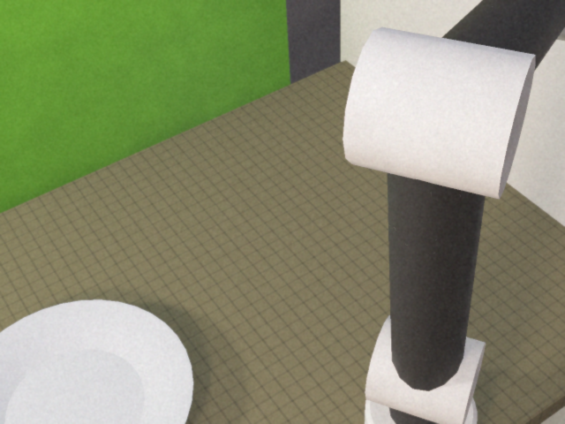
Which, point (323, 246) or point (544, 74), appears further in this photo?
point (323, 246)

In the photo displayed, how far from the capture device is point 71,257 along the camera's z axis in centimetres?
96.2

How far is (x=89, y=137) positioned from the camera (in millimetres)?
1268

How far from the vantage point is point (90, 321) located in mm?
875

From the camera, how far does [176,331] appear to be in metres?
0.878

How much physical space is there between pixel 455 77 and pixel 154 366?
0.524 meters

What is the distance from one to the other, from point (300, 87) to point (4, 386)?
22.63 inches

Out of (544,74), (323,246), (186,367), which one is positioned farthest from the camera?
(323,246)

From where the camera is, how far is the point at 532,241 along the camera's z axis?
942 mm

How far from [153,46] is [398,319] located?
762mm

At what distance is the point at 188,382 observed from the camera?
806 millimetres

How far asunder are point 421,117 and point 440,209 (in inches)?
3.00

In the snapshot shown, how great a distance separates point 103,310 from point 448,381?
386 millimetres

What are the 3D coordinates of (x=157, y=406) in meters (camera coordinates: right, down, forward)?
(-0.121, 0.189, 0.804)

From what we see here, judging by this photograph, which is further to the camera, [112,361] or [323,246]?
[323,246]

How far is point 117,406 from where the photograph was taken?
31.96 inches

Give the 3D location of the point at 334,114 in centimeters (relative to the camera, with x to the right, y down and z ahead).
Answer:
(7.0, -13.3, 112.4)

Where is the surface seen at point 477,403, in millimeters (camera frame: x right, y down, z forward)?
(188, 185, 799)

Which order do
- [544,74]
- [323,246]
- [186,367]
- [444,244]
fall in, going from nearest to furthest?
[444,244]
[186,367]
[544,74]
[323,246]

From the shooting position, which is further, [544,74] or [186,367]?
[544,74]

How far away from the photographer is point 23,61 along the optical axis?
3.705 ft

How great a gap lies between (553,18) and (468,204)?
17.7 cm

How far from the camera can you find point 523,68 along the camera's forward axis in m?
0.412
